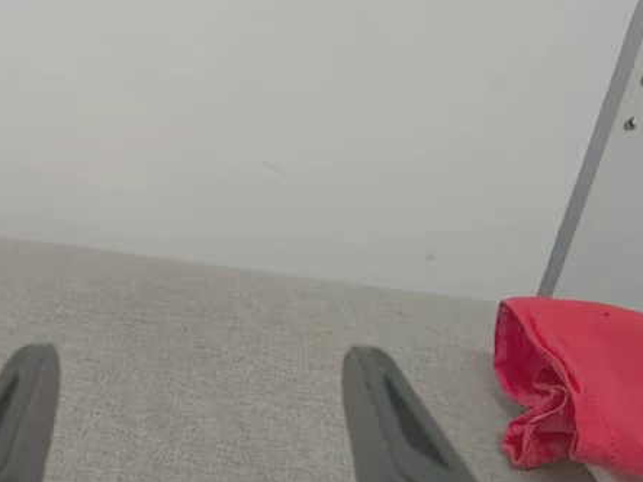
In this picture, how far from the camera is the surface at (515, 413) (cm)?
35.0
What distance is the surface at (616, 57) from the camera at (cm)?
61.7
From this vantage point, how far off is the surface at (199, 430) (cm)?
29.6
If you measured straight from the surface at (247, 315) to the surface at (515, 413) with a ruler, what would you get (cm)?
13.9
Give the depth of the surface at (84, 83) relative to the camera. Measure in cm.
57.9
